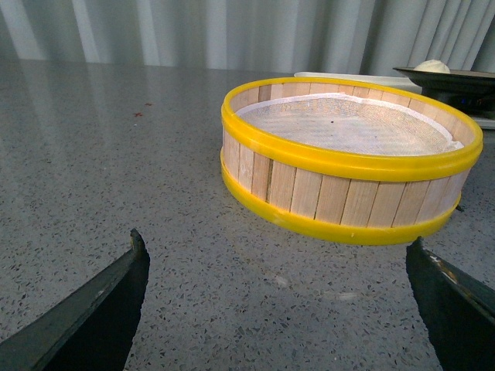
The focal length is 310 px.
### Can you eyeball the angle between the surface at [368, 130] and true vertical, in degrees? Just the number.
89

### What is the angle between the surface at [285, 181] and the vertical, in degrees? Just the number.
2

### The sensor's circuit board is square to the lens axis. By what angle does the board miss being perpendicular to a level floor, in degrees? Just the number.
31

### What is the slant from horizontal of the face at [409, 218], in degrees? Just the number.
89

